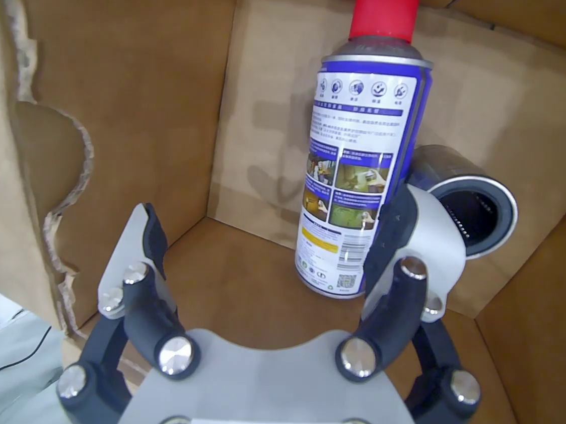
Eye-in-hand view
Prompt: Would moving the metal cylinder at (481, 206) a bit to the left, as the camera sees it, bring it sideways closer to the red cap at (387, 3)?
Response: Yes

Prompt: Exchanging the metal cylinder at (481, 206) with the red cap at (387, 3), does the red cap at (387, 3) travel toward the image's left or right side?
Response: Right

